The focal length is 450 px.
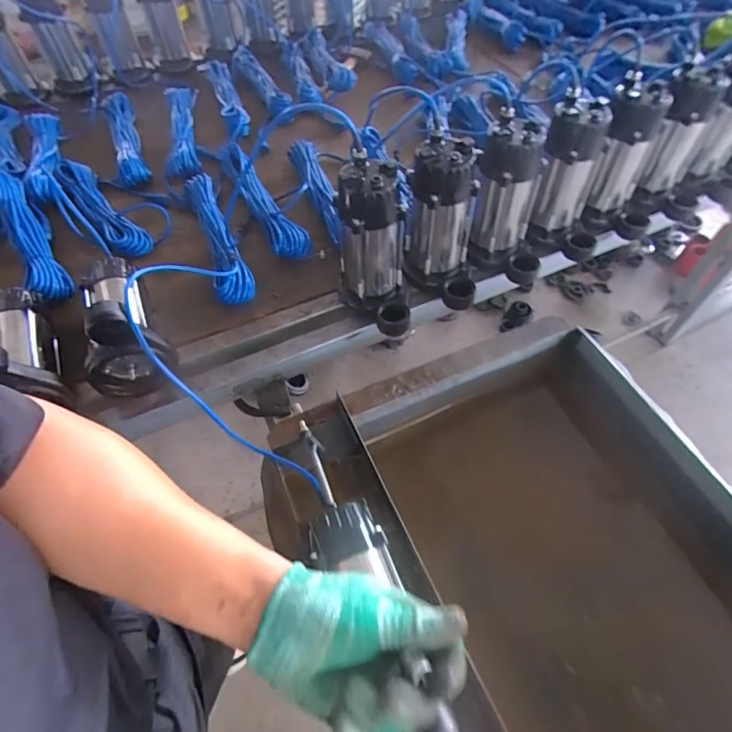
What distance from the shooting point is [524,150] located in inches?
25.89

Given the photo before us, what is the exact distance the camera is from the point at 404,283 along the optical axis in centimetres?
77.7

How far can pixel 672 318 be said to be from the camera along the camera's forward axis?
153.9 cm

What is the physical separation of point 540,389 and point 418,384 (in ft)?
0.841

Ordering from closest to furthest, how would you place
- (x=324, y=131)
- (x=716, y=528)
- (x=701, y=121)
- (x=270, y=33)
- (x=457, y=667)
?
1. (x=457, y=667)
2. (x=716, y=528)
3. (x=701, y=121)
4. (x=324, y=131)
5. (x=270, y=33)

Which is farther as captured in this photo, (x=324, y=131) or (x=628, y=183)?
(x=324, y=131)

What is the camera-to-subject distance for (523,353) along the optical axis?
0.744 meters

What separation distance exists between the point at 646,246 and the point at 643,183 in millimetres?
1174

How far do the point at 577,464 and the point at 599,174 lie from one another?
0.510m

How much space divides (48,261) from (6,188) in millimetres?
186

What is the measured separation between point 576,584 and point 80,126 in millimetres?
1458

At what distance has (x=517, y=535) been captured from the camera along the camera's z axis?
0.763m

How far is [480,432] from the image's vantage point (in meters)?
0.830

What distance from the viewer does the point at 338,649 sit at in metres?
0.284

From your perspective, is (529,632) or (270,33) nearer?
(529,632)

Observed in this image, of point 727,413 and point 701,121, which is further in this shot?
point 727,413

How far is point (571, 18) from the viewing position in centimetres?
126.3

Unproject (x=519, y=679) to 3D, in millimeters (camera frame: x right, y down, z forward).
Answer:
(240, 489, 696)

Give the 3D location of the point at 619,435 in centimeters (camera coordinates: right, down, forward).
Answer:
(41.7, 11.4, 73.3)

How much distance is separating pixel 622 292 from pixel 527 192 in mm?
1272

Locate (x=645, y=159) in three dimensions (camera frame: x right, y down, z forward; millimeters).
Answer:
(524, -387, 836)

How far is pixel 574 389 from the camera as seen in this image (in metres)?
0.770

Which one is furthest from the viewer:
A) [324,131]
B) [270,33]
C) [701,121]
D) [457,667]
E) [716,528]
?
[270,33]
